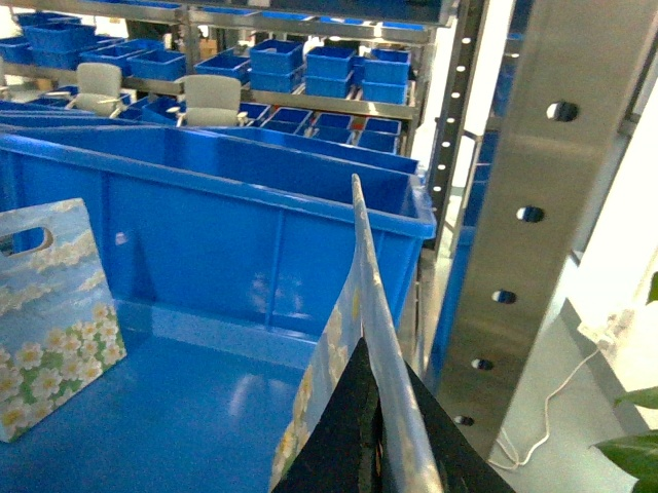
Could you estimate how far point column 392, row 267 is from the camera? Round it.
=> Estimated at 41 centimetres.
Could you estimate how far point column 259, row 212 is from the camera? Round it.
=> Estimated at 40 centimetres.
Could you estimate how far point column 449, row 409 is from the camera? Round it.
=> Estimated at 27 centimetres.
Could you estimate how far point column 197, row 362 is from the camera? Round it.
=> Estimated at 41 centimetres.
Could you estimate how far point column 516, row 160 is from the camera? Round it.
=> Estimated at 20 centimetres.
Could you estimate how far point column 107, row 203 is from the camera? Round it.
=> Estimated at 42 centimetres.
